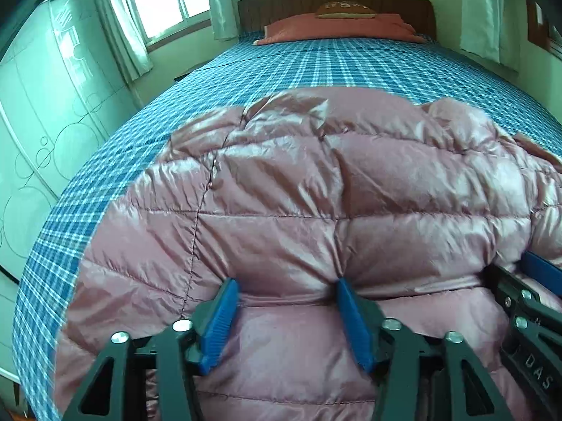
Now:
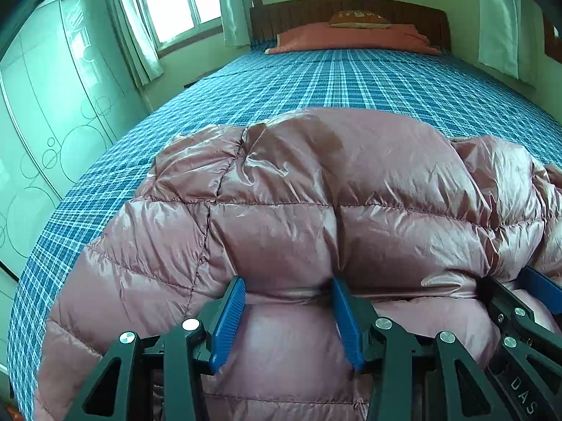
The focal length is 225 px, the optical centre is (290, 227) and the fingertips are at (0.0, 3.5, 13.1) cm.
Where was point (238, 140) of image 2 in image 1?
[240, 115]
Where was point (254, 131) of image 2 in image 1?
[254, 107]
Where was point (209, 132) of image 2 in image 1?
[214, 111]
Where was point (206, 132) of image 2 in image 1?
[211, 111]
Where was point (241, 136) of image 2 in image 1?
[243, 111]
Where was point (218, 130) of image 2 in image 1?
[221, 109]
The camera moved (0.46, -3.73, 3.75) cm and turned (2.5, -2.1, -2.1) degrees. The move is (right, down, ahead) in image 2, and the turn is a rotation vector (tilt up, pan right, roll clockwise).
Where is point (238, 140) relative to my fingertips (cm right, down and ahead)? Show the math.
Match in image 1: (240, 115)
Lens distortion: too large to triangulate
Depth ~ 14.7 cm
Right of the camera ~ -3.7 cm
Down from the camera ~ -6.2 cm
From the fingertips = (right, down, depth) - fingertips = (-3.7, -6.2, 14.7) - (0.0, 3.5, 13.1) = (-3.7, -9.7, 1.6) cm
Between the fingers? no
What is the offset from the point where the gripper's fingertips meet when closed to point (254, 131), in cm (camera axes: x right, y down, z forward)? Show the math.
Match in image 1: (254, 107)
Lens distortion: too large to triangulate
Depth ~ 14.2 cm
Right of the camera ~ -2.5 cm
Down from the camera ~ -6.6 cm
From the fingertips = (right, down, depth) - fingertips = (-2.5, -6.6, 14.2) - (0.0, 3.5, 13.1) = (-2.5, -10.1, 1.1) cm
Between the fingers? no
